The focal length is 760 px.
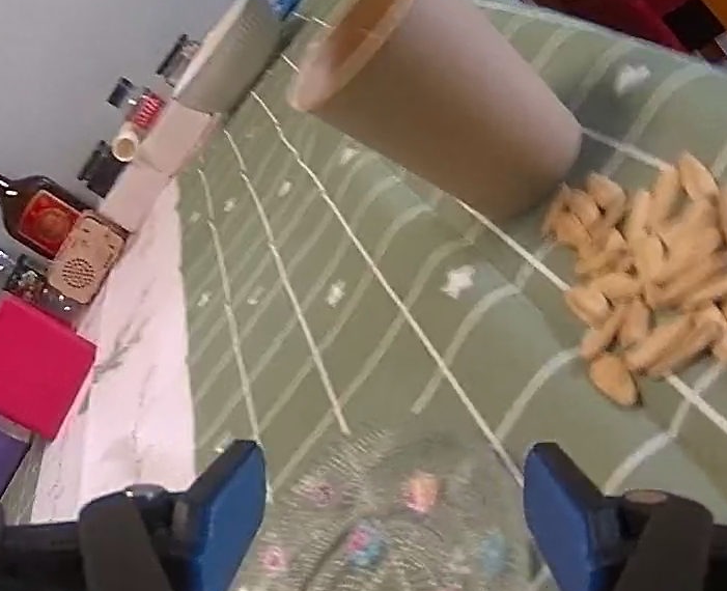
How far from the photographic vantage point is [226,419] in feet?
1.344

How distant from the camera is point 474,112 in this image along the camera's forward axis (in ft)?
0.842

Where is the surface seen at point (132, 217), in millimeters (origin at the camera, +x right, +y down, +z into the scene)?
(-305, -102, 998)

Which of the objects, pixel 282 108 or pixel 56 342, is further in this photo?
pixel 56 342

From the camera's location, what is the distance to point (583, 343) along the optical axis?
0.215 meters

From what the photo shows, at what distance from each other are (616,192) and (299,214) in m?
0.275

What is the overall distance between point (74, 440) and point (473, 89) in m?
0.575

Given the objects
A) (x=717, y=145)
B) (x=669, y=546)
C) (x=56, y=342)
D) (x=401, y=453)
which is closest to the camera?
(x=669, y=546)

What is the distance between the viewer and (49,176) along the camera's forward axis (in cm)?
104.5

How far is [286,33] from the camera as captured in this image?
85.2 centimetres

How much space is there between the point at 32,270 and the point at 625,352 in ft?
3.335

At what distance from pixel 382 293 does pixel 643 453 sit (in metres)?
0.173

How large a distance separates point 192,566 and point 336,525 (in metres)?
0.183

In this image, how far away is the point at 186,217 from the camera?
2.522ft

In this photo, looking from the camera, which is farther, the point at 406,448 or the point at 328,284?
the point at 328,284

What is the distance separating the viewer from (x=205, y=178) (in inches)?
30.70

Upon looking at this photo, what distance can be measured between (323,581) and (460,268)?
126 millimetres

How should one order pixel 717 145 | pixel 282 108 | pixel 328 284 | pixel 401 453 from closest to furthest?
pixel 717 145 < pixel 401 453 < pixel 328 284 < pixel 282 108

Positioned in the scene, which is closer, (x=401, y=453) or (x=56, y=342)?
(x=401, y=453)

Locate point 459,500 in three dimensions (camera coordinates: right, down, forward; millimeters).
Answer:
(28, 61, 227)

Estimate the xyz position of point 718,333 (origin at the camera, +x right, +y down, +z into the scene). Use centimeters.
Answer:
(8.6, 1.0, 17.6)

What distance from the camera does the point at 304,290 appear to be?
417 millimetres

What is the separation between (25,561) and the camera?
0.089 m
